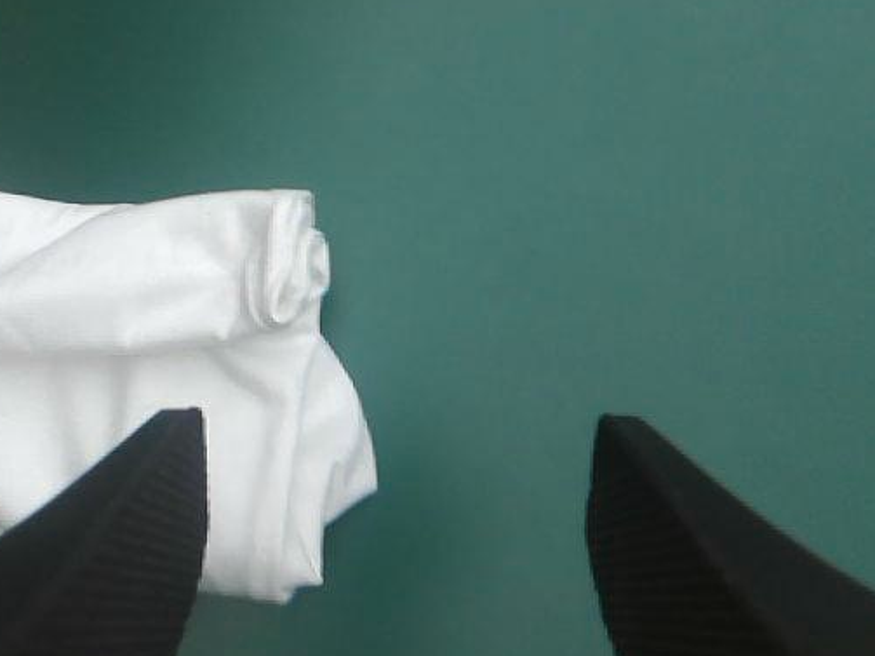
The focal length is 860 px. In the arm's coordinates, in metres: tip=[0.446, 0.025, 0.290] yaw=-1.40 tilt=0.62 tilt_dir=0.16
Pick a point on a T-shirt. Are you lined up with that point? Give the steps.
T-shirt: at (63, 341)
Spot straight below the gripper: (384, 471)
Gap right in the picture: about -0.119 m
Gap up in the picture: about 0.045 m
Picture right, in the arm's axes = (cos(yaw), sin(yaw)) = (cos(-1.40), sin(-1.40)) = (0.170, -0.985)
Picture up, in the arm's axes = (-sin(yaw), cos(yaw)) = (0.985, 0.170)
Move = gap right * picture right + gap up * picture up = -0.119 * (0.170, -0.985) + 0.045 * (0.985, 0.170) = (0.024, 0.125) m
New position = tip + move = (0.446, 0.025) + (0.024, 0.125) = (0.470, 0.150) m
Length of the move = sqrt(0.024^2 + 0.125^2) = 0.127 m
Lined up (within 0.02 m)? 0.127 >= 0.02, so no
